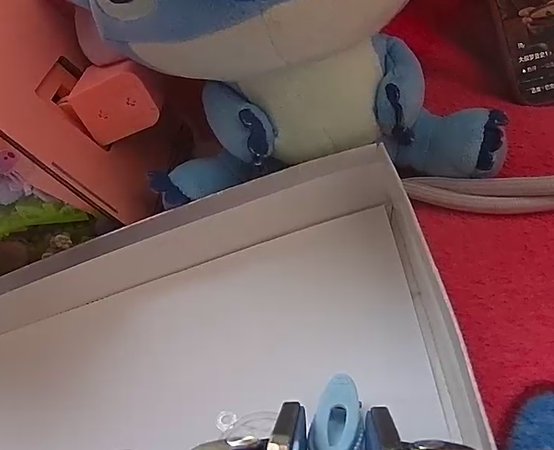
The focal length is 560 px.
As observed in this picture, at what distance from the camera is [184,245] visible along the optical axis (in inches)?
9.88

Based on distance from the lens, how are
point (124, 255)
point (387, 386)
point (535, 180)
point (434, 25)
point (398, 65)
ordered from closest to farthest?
point (387, 386)
point (535, 180)
point (398, 65)
point (124, 255)
point (434, 25)

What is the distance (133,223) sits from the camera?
0.872 ft

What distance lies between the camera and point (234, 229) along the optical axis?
0.247 meters

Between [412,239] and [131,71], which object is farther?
[131,71]

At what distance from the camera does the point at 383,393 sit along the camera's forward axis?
7.06 inches

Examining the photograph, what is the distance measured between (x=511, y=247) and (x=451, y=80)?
0.119 meters

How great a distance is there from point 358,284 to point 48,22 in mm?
219

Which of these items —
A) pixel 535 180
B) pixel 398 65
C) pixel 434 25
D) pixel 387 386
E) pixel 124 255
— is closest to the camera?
pixel 387 386

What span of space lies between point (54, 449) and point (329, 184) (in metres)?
0.164

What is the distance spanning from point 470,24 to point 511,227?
12.2 centimetres

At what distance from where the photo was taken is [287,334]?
212 mm

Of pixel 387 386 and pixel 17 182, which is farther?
pixel 17 182

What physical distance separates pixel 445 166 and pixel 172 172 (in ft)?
0.398

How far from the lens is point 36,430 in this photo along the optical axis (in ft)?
0.731

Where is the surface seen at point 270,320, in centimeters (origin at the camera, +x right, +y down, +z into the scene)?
(-0.3, 3.8, 22.0)

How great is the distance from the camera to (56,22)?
0.281 metres

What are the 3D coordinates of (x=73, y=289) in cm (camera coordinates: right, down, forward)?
(-10.3, 3.0, 26.5)

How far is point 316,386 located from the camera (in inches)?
7.50

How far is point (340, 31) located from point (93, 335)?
175 millimetres

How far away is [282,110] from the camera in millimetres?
229

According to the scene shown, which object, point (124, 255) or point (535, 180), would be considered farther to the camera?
point (124, 255)

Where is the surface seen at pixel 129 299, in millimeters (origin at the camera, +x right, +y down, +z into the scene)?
(-71, 35, 260)
